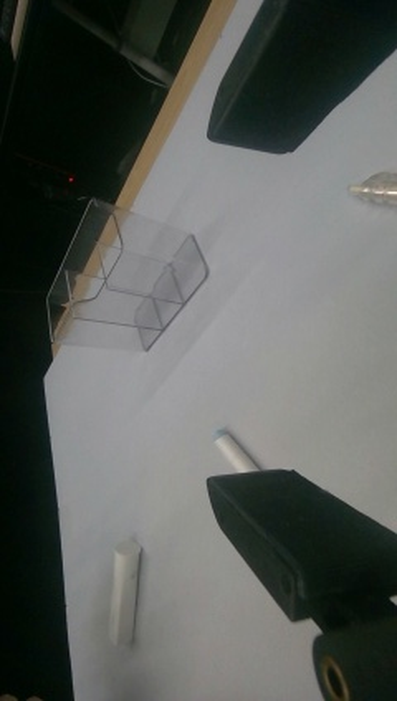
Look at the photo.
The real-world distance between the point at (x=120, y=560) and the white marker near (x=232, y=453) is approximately 18.6 cm.
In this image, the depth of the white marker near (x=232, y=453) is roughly 26.3 cm.
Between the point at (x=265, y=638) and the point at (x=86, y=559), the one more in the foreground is the point at (x=265, y=638).
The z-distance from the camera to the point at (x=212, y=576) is 28.0 cm.
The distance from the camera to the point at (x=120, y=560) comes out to 34.9 cm.
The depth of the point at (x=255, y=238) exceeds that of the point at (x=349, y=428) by 7.7 cm.
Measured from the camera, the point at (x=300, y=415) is 23.3 cm away.
